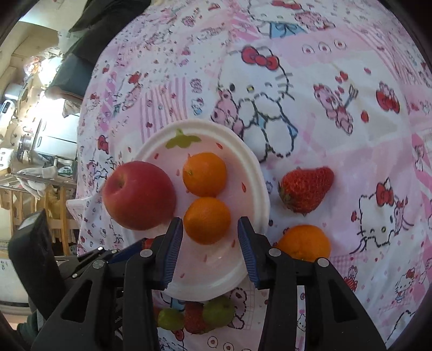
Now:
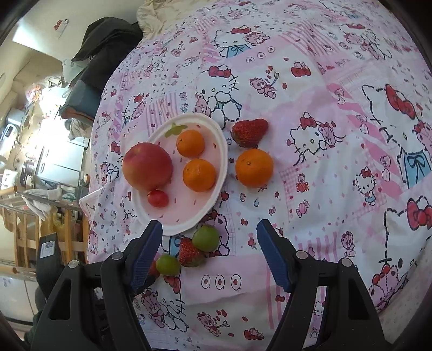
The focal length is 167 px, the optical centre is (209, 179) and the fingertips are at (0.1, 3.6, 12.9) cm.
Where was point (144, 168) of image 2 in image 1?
[131, 203]
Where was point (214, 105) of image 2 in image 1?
[251, 117]
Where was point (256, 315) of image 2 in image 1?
out of view
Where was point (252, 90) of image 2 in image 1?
[317, 107]
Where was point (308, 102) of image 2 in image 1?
[393, 161]
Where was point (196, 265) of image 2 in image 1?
[203, 333]
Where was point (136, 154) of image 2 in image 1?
[120, 183]
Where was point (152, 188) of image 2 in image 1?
[144, 226]
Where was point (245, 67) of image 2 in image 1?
[301, 60]
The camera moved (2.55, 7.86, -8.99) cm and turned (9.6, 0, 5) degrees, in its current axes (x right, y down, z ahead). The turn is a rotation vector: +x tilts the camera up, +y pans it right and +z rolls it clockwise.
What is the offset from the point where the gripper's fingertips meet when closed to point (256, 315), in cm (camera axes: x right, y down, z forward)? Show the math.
Same point in image 1: out of view, so can't triangulate
Depth: about 12.9 cm
Right of the camera: about 5.1 cm
Down from the camera: about 14.5 cm
Offset = (right, down, depth) - fingertips = (5.1, 14.5, 12.9) - (0.1, 3.6, 12.9) = (5.0, 10.9, 0.0) cm
Between the fingers? no
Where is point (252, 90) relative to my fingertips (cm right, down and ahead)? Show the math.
Same point in image 1: (317, 107)
Lens distortion: too large to triangulate
Depth: about 21.1 cm
Right of the camera: about 6.2 cm
Down from the camera: about -13.0 cm
Offset = (right, down, depth) - fingertips = (6.2, -13.0, 21.1) - (0.1, 3.6, 12.9) = (6.1, -16.6, 8.2) cm
Between the fingers? no
